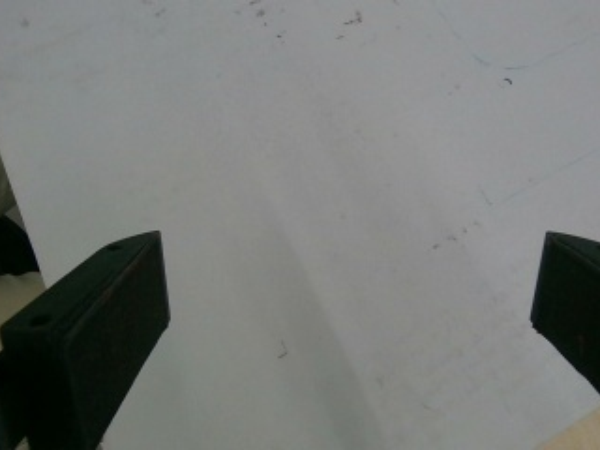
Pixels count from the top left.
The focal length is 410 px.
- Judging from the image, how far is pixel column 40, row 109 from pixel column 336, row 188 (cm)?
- About 19.0 cm, straight-line.
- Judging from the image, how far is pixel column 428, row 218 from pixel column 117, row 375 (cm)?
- About 20.5 cm, straight-line.
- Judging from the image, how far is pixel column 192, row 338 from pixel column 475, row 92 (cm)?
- About 23.7 cm, straight-line.
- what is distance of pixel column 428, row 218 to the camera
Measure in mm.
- Estimated at 243 mm.
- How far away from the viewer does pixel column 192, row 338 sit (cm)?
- It's about 21.9 cm away.
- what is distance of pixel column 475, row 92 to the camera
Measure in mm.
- Around 271 mm.
